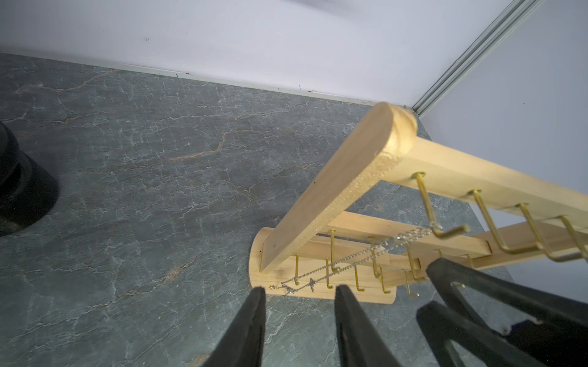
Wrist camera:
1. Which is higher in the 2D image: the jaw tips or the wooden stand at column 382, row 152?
In the 2D image, the wooden stand at column 382, row 152 appears higher than the jaw tips.
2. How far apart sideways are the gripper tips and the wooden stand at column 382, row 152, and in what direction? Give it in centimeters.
Looks like 3.6 centimeters to the right.
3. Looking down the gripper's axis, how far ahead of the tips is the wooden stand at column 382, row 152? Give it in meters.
About 0.020 meters.
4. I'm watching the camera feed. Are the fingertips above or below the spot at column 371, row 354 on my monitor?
The fingertips appear above the spot at column 371, row 354 in the picture.
